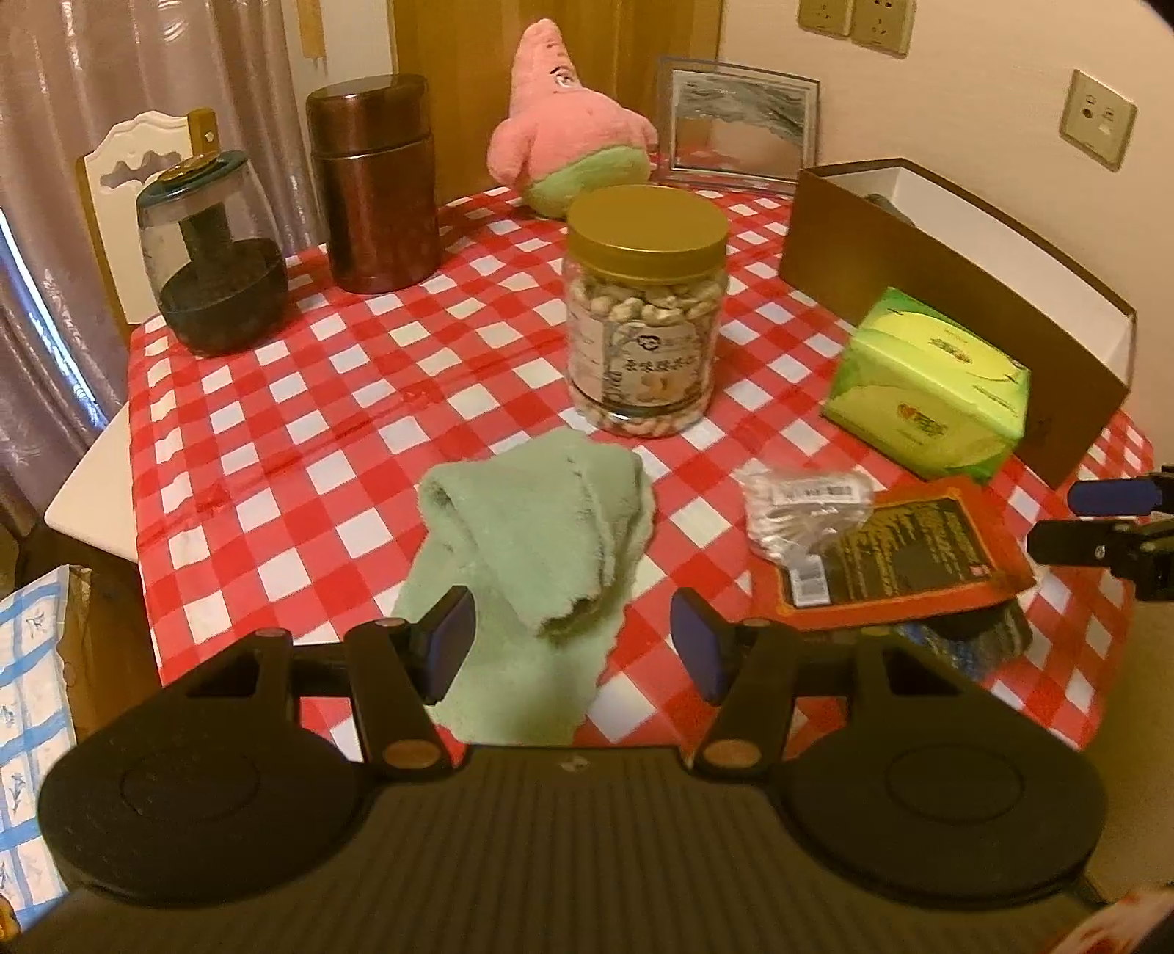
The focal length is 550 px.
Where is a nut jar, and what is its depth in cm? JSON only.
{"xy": [646, 309], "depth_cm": 28.3}
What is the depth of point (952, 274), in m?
0.333
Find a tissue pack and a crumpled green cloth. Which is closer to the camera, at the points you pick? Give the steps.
Tissue pack: pixel (929, 382), depth ≈ 28.4 cm
Crumpled green cloth: pixel (536, 529), depth ≈ 23.9 cm
Comparison: 23.9 < 28.4
Answer: crumpled green cloth
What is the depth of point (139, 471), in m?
0.317
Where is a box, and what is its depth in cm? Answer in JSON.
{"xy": [954, 272], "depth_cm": 33.0}
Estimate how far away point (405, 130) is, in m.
0.382
